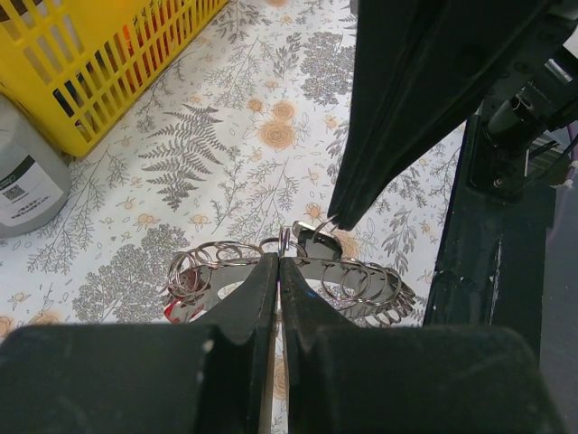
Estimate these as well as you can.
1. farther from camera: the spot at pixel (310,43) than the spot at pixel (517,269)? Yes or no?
yes
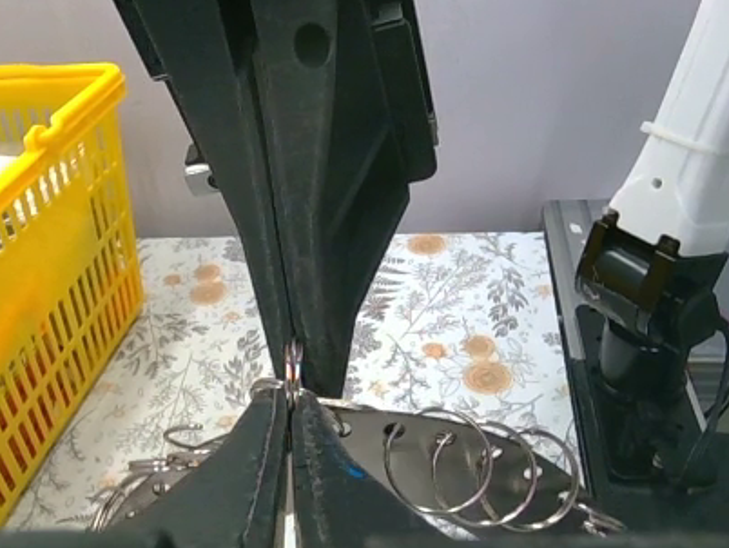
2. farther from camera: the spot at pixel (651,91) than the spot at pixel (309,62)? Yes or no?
yes
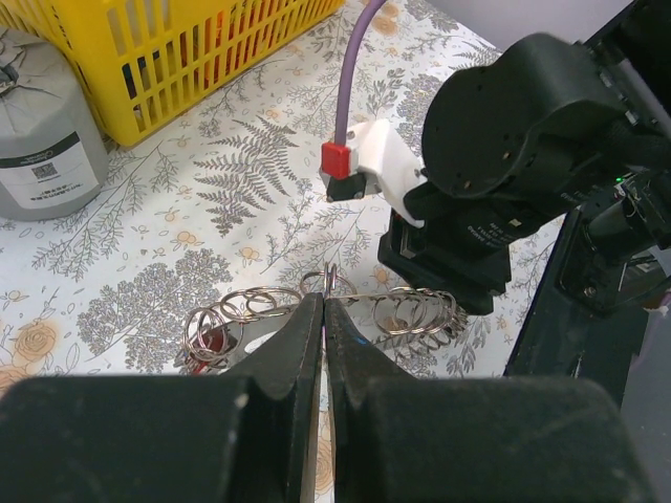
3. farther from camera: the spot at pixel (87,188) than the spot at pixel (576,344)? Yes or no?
no
